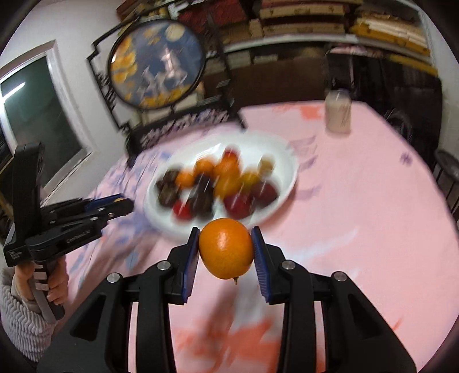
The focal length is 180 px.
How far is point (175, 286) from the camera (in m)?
0.065
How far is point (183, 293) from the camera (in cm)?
6.3
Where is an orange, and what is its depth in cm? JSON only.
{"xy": [225, 248], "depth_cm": 9.8}
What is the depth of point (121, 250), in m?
0.248
